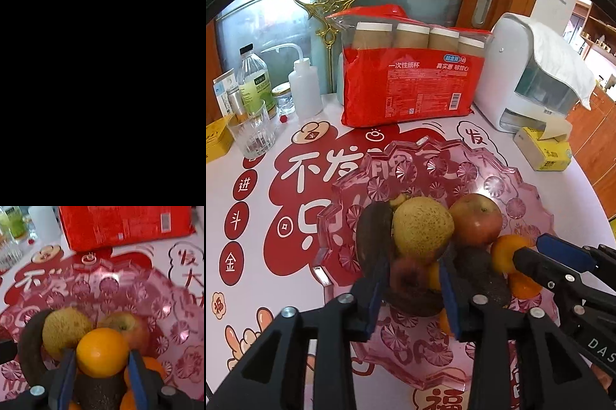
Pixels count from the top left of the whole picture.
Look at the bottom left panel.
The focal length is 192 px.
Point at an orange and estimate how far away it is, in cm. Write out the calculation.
Position in the image: (102, 351)
Edges: (76, 353), (128, 353)
Size in the image = 128 - 76 = 52 px
True size ≈ 3.2 cm
Distance from the camera = focal length × true size / size in the image = 192 × 3.2 / 52 = 11.8 cm
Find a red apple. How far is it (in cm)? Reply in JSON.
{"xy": [135, 328], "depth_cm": 21.0}
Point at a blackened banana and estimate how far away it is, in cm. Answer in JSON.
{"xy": [30, 351], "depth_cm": 22.1}
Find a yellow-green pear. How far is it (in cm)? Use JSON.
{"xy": [63, 330], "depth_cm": 21.2}
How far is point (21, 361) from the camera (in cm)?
21.7
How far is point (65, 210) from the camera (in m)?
0.339
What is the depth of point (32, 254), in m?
0.463
